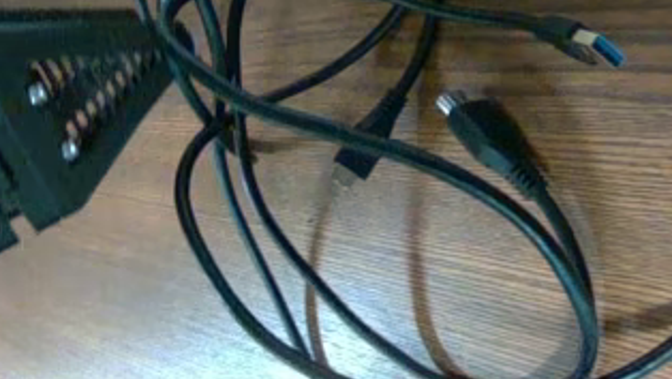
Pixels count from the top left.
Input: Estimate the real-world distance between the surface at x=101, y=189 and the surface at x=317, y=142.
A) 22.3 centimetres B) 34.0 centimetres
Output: A
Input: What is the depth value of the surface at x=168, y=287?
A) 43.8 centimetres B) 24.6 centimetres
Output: A
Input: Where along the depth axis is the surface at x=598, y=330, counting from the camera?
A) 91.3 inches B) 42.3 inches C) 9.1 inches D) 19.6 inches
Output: C
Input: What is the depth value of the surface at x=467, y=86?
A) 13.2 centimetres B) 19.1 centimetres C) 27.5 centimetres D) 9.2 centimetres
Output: C
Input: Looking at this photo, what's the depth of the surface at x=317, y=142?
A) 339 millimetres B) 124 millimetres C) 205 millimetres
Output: A
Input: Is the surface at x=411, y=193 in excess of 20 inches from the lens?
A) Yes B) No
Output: B
